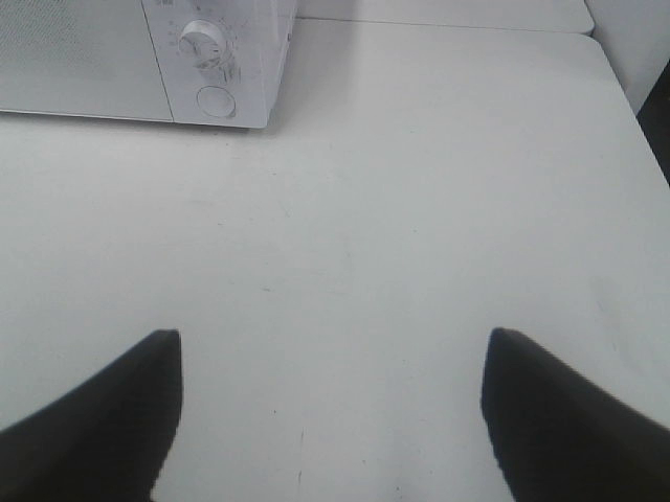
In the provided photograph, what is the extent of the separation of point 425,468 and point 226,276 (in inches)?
8.10

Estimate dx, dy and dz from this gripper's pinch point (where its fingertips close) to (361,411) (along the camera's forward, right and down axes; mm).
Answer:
(238, 18, 92)

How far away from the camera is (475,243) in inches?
17.89

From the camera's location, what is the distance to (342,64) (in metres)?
0.621

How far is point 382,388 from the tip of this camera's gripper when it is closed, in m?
0.263

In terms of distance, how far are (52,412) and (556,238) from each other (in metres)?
0.448

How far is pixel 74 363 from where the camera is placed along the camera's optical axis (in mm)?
377

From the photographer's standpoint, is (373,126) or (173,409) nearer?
(173,409)

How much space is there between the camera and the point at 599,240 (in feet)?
1.515

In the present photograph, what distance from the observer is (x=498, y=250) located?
1.477ft

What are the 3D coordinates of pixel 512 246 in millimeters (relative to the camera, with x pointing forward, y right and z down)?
(453, 153, 14)

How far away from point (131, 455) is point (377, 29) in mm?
657

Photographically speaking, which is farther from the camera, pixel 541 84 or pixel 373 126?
pixel 541 84

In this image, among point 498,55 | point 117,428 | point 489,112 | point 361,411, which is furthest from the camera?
point 498,55

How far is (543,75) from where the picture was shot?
2.038 feet

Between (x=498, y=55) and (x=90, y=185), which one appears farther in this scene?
(x=498, y=55)

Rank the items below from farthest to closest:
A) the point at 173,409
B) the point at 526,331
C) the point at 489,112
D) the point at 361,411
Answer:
the point at 489,112
the point at 526,331
the point at 361,411
the point at 173,409

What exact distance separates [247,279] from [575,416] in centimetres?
35.9

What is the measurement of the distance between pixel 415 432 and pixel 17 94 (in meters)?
0.471

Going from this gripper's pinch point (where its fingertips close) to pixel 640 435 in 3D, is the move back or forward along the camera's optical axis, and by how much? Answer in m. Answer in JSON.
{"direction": "back", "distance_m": 0.045}

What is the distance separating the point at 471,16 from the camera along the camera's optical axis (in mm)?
695

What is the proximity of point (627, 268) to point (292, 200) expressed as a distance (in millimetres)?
293

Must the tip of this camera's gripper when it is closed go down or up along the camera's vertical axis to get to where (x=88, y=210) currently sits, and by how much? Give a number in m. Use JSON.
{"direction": "up", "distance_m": 0.049}

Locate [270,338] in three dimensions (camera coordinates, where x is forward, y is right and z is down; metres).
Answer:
(0.392, -0.048, 0.081)

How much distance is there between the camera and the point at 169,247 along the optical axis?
17.50 inches

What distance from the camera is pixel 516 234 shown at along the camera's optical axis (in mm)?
462

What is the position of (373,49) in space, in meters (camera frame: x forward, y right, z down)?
(0.642, 0.047, -0.221)
